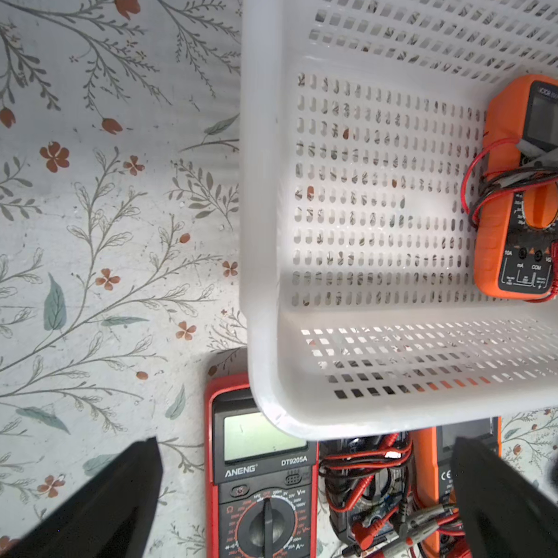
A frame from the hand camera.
**Question:** Q: in the tool frame, how should the end effector translate to align with the orange multimeter near 539,111? Answer in a sentence.
**Answer:** Move the gripper 19.9 cm to the right and 8.7 cm up.

**Question:** Are my fingertips within 34 cm of the red-cased multimeter near 260,463? (yes/no)
**Answer:** Yes.

**Question:** Align with the low white perforated plastic basket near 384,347: left or right? Tell me briefly.
**Answer:** right

**Question:** How much distance separates the camera from the low white perforated plastic basket? Tell me briefly.
**Answer:** Roughly 23.3 cm from the viewpoint.

**Question:** what depth is the orange multimeter near 539,111 at
Tell me briefly.
**Answer:** Its depth is about 26.0 cm.

